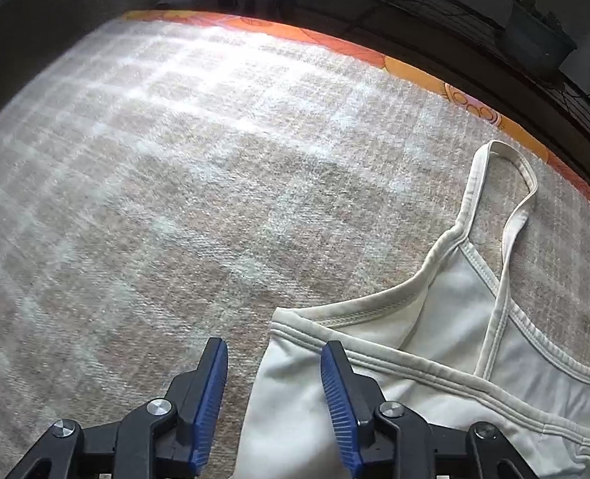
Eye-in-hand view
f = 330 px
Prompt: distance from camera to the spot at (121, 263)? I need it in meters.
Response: 0.145m

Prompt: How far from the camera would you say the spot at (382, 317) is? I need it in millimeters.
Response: 139mm

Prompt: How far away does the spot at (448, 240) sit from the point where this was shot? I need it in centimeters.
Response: 16.2cm

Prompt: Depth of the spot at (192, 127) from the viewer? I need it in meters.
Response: 0.182m

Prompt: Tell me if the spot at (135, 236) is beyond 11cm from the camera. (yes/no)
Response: Yes

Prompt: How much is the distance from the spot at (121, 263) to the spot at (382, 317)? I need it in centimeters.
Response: 12.7cm

